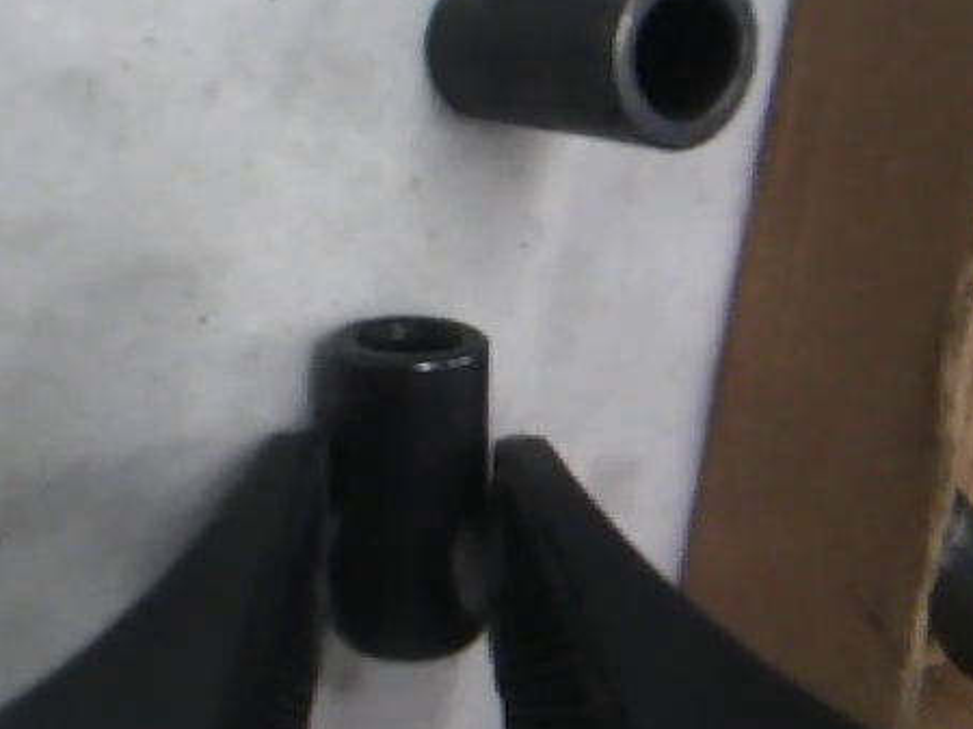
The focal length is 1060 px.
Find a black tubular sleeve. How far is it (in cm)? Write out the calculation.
Pixel: (407, 394)
Edge pixels: (400, 316), (400, 660)
Apparent size = 660 − 316 = 344 px
True size ≈ 3.6 cm
Depth = focal length × true size / apparent size = 1060 × 3.6 / 344 = 11.1 cm
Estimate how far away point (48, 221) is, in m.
0.101
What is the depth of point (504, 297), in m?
0.128
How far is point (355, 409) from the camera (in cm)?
10.8
